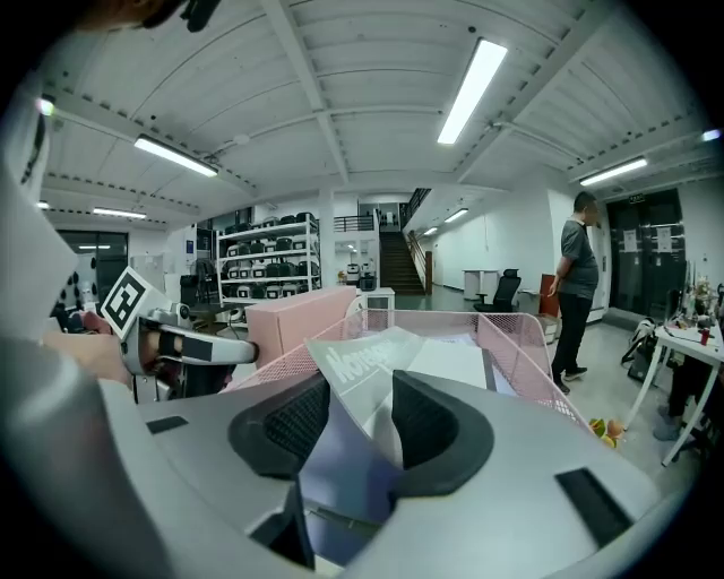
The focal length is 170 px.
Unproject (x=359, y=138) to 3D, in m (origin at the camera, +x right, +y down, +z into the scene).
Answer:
(-0.012, -2.015, 1.889)

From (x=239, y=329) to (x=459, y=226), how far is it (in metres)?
6.14

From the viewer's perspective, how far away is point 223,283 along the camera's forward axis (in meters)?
3.04

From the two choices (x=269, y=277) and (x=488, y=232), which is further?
(x=488, y=232)

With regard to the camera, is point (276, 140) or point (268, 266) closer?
point (276, 140)

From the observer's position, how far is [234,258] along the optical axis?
2.85 metres

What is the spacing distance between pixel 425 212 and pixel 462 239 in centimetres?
133.7

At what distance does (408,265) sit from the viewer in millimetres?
4531

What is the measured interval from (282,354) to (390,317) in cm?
22.0

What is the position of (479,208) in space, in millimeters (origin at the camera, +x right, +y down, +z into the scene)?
(2997, -1976, 3579)

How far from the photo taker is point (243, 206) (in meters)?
3.13

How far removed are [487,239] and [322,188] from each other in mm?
3803

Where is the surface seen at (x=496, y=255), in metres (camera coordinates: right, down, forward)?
(2.999, -0.706, 3.160)

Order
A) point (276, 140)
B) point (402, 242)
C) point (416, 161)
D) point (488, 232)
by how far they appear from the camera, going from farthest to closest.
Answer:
point (402, 242), point (488, 232), point (416, 161), point (276, 140)

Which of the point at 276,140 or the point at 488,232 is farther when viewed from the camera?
the point at 488,232

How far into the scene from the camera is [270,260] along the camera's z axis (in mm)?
3468

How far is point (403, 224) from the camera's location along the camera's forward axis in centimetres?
497.4

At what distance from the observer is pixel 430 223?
15.648ft

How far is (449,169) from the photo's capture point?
99.24 inches

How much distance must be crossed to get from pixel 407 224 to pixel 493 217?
2376 mm

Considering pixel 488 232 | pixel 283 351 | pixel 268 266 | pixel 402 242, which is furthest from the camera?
pixel 402 242

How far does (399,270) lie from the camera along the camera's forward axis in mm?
4526

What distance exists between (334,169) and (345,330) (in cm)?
324.6
